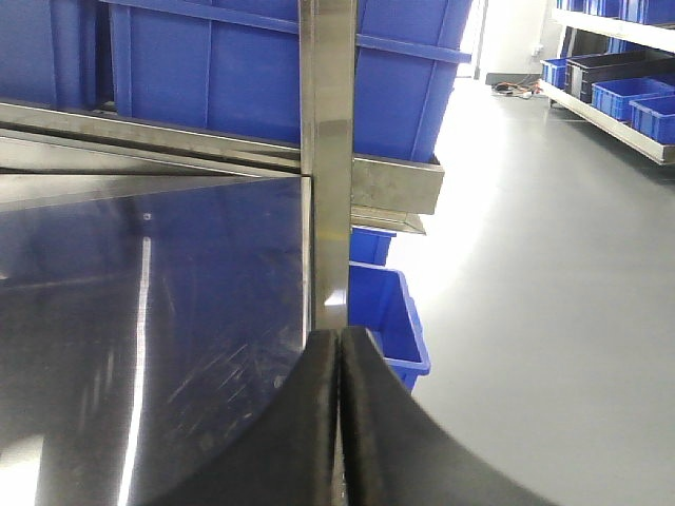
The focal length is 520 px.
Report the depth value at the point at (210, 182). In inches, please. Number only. 25.5
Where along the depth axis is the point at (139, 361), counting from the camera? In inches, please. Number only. 13.7
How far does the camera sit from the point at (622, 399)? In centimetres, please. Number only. 141.3
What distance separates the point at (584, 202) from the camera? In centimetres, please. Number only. 257.4
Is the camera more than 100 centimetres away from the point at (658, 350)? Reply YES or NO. YES
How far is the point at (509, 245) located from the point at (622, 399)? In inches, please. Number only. 34.4
